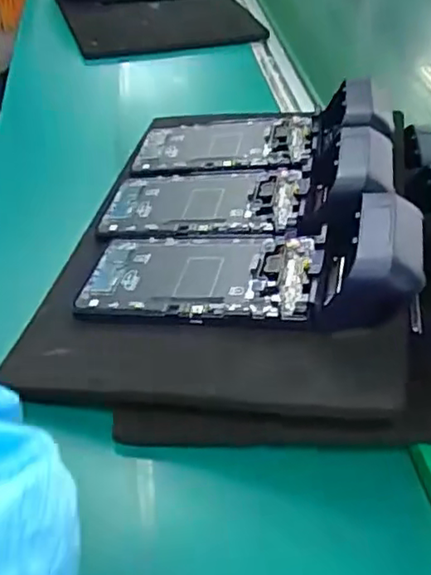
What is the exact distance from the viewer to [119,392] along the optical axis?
36.1 cm

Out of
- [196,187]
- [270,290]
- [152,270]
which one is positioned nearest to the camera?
[270,290]

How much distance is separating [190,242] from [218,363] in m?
0.11

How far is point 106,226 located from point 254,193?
117mm

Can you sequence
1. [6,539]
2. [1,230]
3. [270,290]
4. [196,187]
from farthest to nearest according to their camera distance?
[1,230] > [196,187] > [270,290] > [6,539]

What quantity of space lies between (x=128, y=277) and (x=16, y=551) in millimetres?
210

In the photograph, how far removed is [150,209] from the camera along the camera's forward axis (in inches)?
18.79

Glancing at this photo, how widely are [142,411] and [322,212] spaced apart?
173 mm

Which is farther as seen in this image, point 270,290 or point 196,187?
point 196,187

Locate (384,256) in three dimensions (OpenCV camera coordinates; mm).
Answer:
(94, -17, 333)

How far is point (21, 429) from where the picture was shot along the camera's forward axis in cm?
27.6

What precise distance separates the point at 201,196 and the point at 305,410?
0.677ft

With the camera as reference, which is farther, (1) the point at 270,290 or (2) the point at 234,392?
(1) the point at 270,290

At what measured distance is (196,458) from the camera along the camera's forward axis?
1.206 feet

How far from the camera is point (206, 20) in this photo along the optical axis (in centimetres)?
86.5

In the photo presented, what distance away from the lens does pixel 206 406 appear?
1.155 feet

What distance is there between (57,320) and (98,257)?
0.06 m

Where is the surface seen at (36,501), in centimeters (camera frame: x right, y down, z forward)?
(-7.0, 8.4, 24.9)

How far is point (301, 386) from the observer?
1.092 ft

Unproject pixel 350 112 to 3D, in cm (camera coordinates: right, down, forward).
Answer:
(10.4, -13.5, 46.2)

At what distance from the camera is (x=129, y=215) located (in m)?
0.47

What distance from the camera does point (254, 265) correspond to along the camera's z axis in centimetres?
39.4

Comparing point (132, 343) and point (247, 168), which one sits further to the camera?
point (247, 168)
